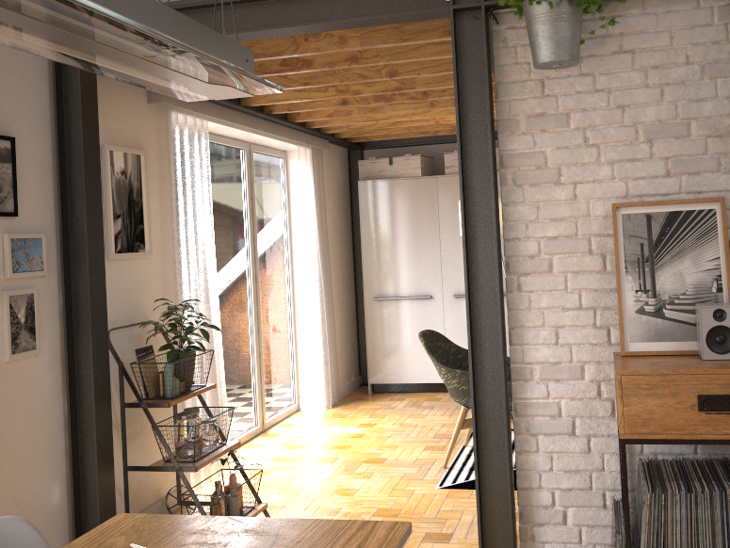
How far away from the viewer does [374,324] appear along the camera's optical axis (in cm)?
784

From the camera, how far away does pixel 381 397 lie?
7.70 m

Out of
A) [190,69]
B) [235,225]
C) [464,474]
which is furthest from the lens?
[235,225]

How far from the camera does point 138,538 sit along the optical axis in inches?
82.0

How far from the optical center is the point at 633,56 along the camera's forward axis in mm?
3173

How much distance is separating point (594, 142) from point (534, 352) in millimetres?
867

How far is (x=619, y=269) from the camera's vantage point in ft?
10.3

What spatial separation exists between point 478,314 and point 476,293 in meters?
0.09

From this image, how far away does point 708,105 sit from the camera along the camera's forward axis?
3110mm

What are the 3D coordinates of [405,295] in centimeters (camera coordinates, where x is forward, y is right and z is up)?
(774, 38, -19)

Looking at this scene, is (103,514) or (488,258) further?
(103,514)

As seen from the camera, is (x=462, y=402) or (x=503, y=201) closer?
(x=503, y=201)

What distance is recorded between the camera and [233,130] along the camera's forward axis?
5792mm

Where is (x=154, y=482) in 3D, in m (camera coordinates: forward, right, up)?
(4.58, -1.12, -1.11)

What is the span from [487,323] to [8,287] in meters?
1.97

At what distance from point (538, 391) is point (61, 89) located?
8.17 ft

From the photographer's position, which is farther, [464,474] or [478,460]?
[464,474]

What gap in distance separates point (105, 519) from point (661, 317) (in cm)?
256

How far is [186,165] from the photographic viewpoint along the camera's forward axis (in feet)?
16.2

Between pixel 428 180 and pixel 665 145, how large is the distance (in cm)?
452

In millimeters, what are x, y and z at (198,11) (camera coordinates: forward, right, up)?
(3610, -728, 1146)

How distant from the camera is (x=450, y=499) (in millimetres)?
4648

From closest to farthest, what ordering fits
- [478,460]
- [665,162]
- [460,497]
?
1. [665,162]
2. [478,460]
3. [460,497]
